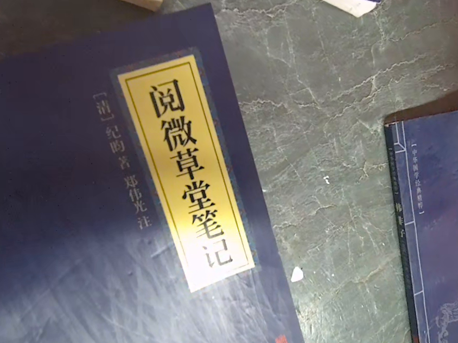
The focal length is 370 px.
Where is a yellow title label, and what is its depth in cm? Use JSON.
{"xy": [166, 98], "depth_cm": 14.5}
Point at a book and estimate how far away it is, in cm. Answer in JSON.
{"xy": [53, 184], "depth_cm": 13.7}
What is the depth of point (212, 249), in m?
0.161
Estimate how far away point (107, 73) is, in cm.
13.9
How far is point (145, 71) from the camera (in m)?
0.141
